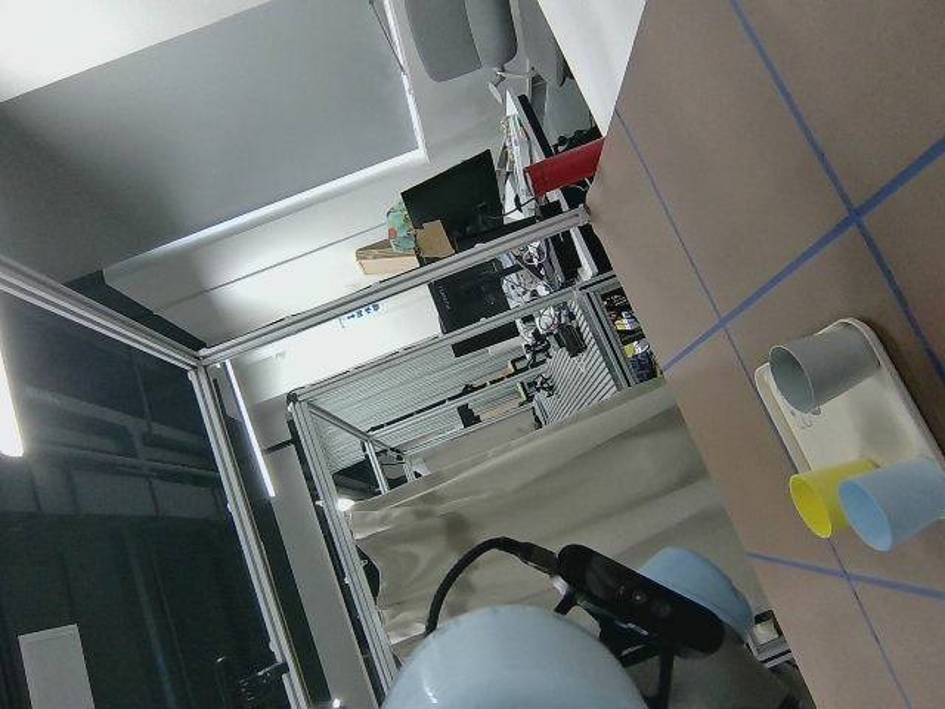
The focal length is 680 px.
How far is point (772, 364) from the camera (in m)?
0.754
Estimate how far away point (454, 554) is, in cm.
197.1
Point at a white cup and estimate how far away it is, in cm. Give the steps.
Location: (815, 368)
Edges: (778, 386), (868, 341)
Size in pixels = √((868 − 778)² + (386 − 341)²) = 101 px
Real size ≈ 10.1 cm
Depth = focal length × real size / size in pixels = 680 × 10.1 / 101 = 68.0 cm
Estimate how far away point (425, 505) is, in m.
1.959
